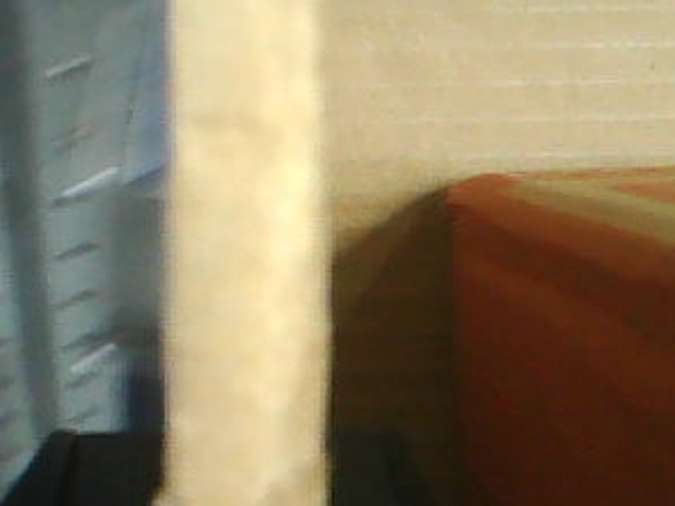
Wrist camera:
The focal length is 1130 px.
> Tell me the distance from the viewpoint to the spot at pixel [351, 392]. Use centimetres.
26.4 centimetres
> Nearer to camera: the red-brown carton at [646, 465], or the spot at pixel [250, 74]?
the spot at pixel [250, 74]
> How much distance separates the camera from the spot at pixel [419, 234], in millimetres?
258 millimetres
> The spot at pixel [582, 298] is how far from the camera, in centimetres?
18.4 centimetres
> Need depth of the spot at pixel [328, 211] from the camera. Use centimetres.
25.4 centimetres
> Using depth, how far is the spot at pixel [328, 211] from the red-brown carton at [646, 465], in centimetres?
10.2 centimetres
